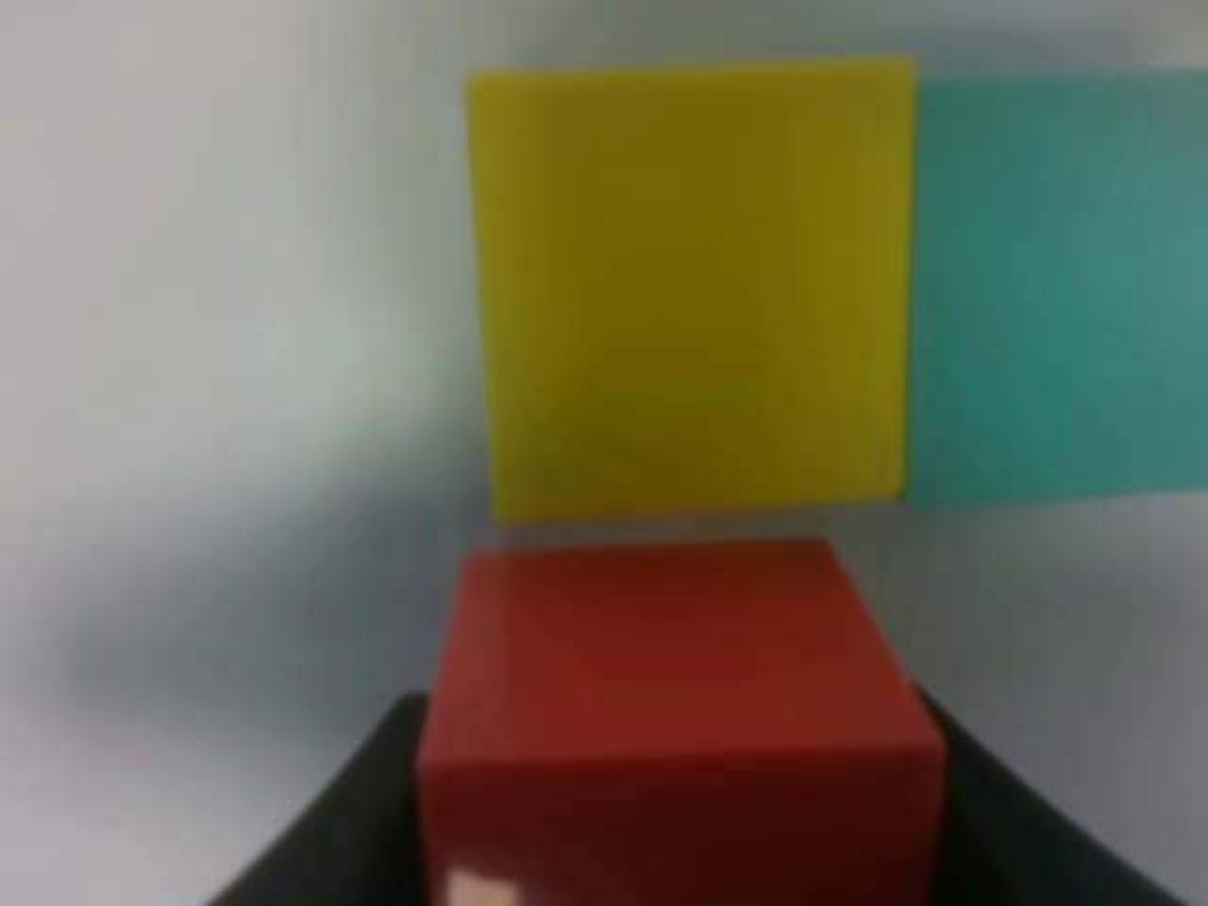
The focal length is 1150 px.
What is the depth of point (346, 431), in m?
0.144
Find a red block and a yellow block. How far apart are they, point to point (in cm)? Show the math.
Red block: pixel (669, 725), depth: about 10.0 cm
Yellow block: pixel (693, 231), depth: about 11.4 cm
Offset across the image: about 4.6 cm
Depth offset = 11.4 - 10.0 = 1.4 cm
Total distance = sqrt(offset across the image^2 + depth offset^2) = sqrt(4.6^2 + 1.4^2) = 4.8 cm
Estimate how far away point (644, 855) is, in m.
0.099
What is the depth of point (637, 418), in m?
0.118
